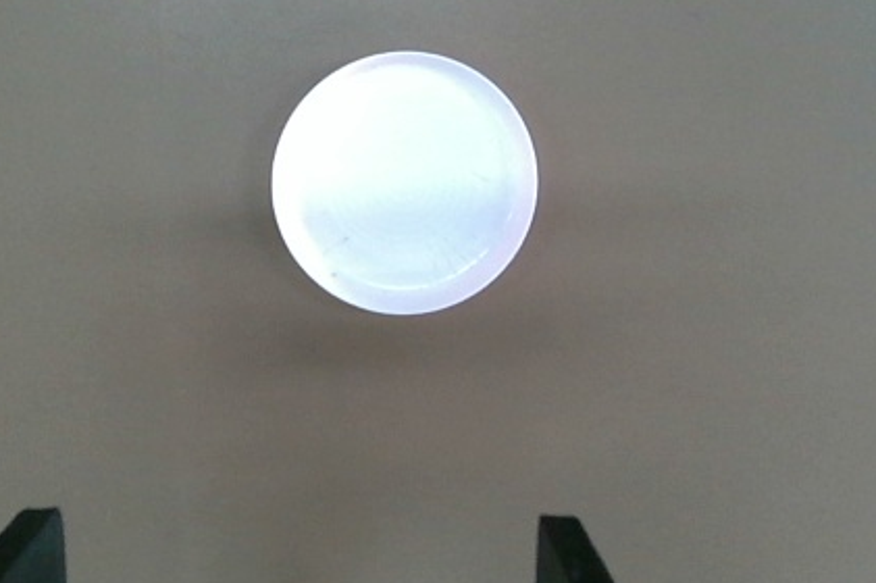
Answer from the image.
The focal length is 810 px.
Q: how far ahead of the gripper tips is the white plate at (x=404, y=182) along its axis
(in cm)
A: 41.6
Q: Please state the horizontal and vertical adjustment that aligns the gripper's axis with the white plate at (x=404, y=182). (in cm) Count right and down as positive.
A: 4.6, -5.3
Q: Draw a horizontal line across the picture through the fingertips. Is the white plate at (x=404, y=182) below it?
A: no
